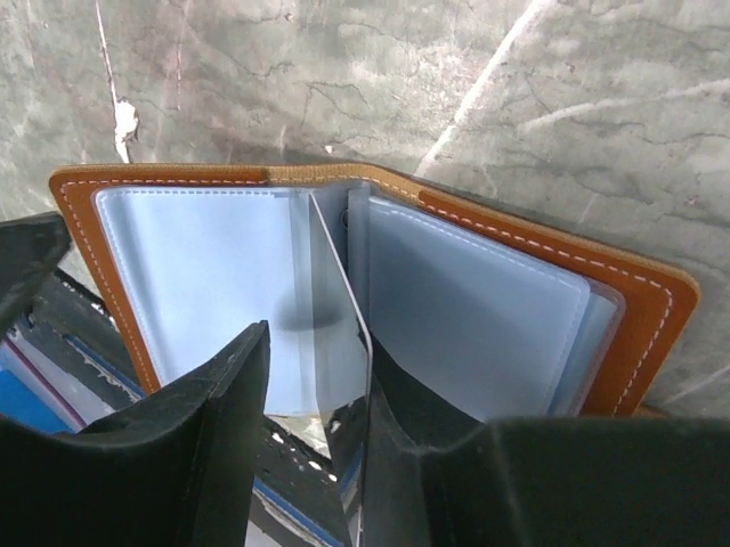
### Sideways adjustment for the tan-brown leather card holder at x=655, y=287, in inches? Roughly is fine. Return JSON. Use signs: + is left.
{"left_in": -3}

